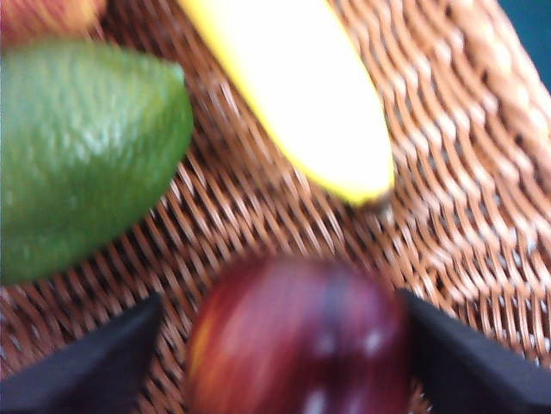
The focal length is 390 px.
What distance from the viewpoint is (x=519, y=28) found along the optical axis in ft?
0.564

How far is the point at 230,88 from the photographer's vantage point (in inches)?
5.84

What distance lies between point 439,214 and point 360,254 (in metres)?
0.033

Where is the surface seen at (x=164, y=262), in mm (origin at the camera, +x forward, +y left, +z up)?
(145, 44, -20)

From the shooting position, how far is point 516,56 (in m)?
0.105

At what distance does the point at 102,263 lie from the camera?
142mm

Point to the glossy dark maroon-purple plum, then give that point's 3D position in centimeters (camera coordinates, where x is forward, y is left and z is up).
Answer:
[296,341], at (8.9, -0.3, -3.0)

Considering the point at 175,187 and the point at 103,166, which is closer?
the point at 103,166

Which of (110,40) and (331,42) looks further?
(110,40)

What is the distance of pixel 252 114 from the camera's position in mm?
149

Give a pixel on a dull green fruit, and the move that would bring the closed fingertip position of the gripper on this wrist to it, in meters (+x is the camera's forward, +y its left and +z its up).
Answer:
(81,155), offset (-0.027, 0.050, 0.042)

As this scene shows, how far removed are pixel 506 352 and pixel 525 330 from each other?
6.0 cm

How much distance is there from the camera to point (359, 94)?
0.114 meters

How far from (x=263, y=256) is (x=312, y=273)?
0.016 meters

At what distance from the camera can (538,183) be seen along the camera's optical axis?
0.361ft

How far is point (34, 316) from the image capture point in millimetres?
137

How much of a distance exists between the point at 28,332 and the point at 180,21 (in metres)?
0.123

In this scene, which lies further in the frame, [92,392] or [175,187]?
[175,187]

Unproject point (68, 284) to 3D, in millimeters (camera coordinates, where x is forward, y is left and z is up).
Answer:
(140, 76, -27)
